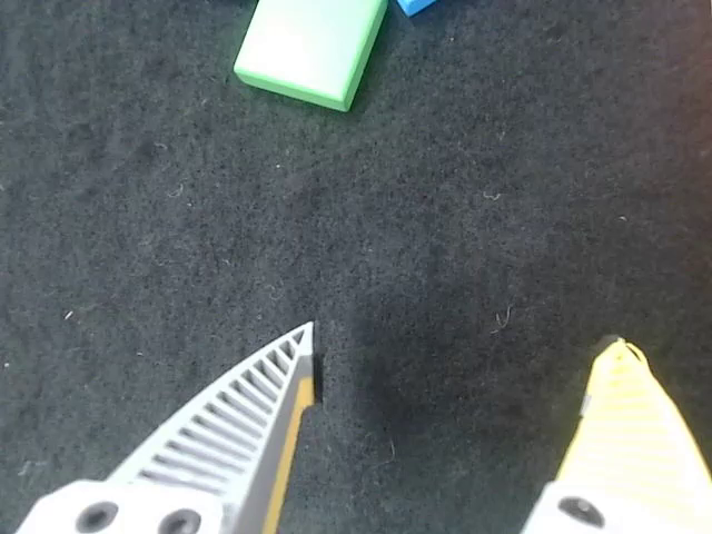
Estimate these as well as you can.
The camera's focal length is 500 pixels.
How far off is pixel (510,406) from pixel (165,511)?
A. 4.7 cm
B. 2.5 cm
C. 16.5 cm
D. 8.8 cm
D
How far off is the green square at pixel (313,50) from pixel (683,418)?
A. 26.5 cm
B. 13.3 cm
B
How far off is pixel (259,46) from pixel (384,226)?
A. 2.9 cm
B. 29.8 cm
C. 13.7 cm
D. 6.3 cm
D
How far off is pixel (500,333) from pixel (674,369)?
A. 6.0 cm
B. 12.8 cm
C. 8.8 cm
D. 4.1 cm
D
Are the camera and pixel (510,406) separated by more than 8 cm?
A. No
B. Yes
B
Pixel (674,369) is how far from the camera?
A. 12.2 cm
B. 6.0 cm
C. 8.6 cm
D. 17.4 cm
A
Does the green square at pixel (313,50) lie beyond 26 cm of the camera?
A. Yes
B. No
B
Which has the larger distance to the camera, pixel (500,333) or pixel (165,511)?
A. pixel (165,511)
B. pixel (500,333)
B
